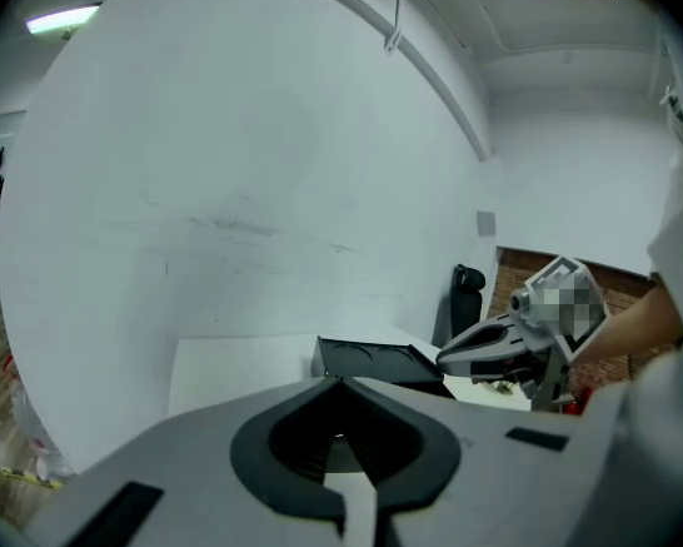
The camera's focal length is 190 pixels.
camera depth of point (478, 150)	47.7 inches
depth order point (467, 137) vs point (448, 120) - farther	point (467, 137)
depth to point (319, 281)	22.8 inches
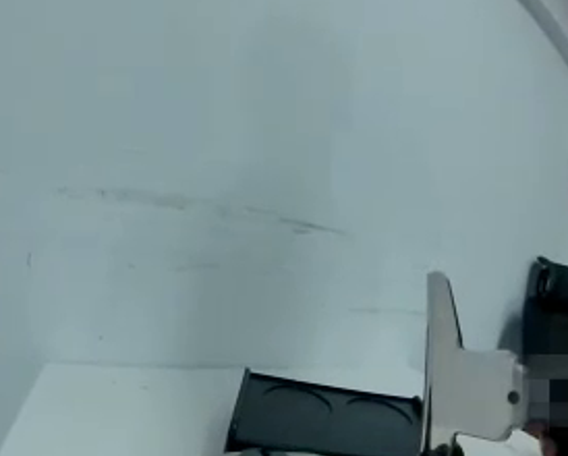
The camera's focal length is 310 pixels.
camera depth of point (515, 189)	36.3 inches
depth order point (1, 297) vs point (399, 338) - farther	point (399, 338)
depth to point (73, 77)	16.9 inches
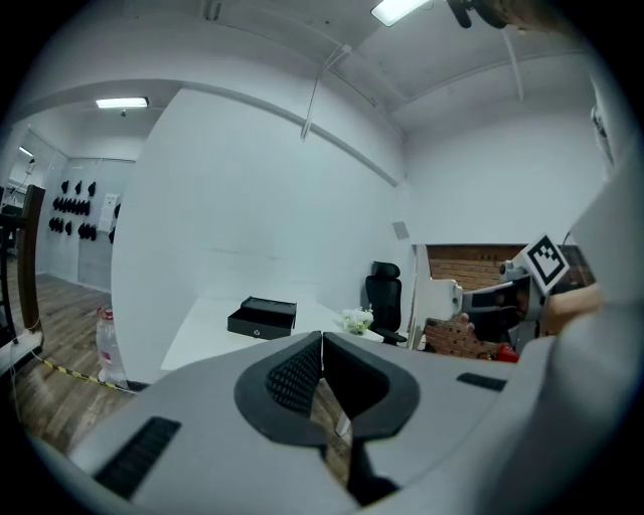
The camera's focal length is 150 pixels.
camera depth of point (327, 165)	45.6 inches
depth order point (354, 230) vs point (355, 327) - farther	point (354, 230)
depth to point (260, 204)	35.3 inches
